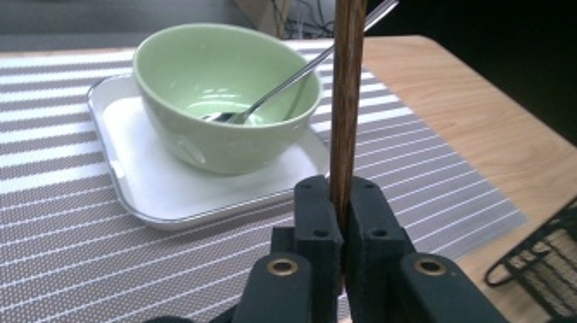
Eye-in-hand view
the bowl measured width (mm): 114
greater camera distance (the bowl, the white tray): bowl
